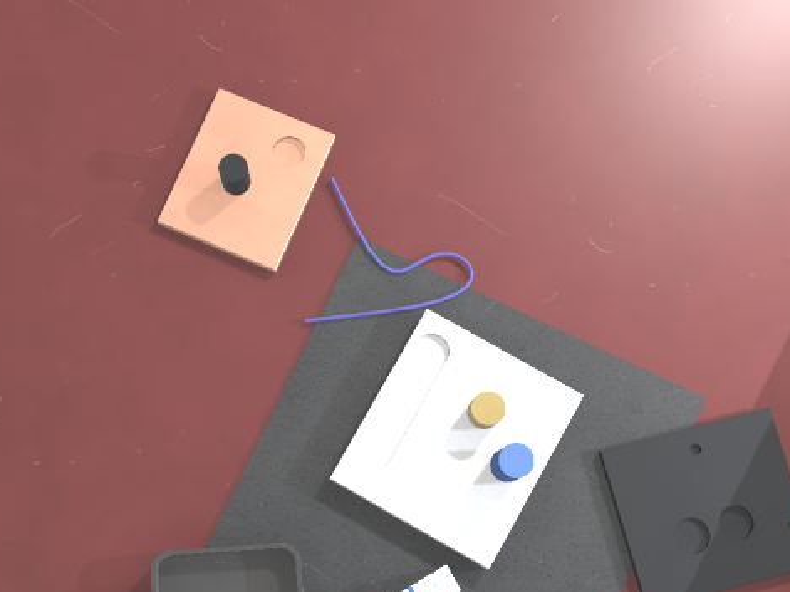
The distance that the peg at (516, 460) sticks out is 0.045 m.
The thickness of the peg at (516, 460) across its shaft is 0.027 m.
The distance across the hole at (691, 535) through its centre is 0.030 m.
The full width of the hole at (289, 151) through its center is 0.028 m.
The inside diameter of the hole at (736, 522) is 0.028 m.
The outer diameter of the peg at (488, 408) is 0.027 m.
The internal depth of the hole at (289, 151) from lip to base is 0.005 m.
